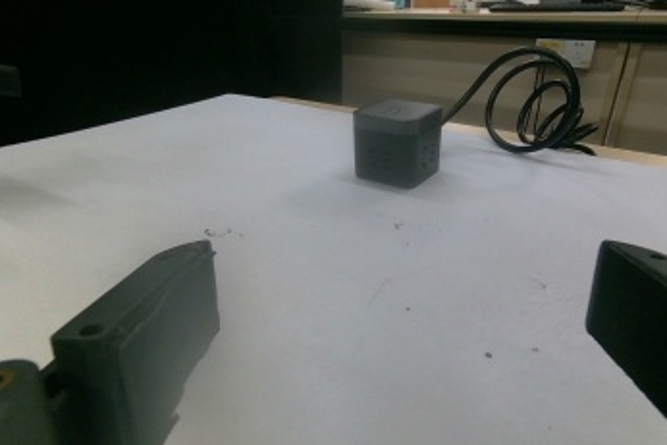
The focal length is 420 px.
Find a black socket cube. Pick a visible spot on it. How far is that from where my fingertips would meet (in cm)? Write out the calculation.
Where the fingertips would meet: pixel (396, 255), depth ≈ 11.2 cm
Black socket cube: pixel (396, 126), depth ≈ 32.3 cm
Ahead = object depth − fingertip depth = 32.3 − 11.2 = 21.1 cm
Right of the fingertips ≈ 1.6 cm
Down from the fingertips ≈ -8.7 cm
Straight-line distance = √(ahead² + right² + down²) = √(21.1² + 1.6² + (-8.7)²) = 22.9 cm
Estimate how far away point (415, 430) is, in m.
0.157
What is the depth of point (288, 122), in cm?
52.3
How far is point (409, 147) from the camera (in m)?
0.328
